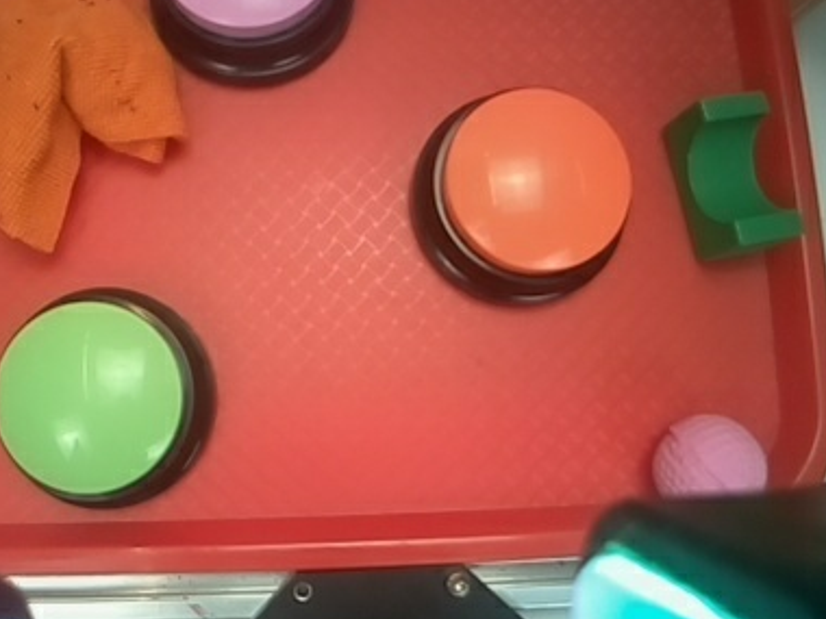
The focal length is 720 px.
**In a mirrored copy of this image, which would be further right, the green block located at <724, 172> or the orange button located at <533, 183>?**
The orange button

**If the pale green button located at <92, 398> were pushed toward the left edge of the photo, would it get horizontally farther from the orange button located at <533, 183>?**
Yes

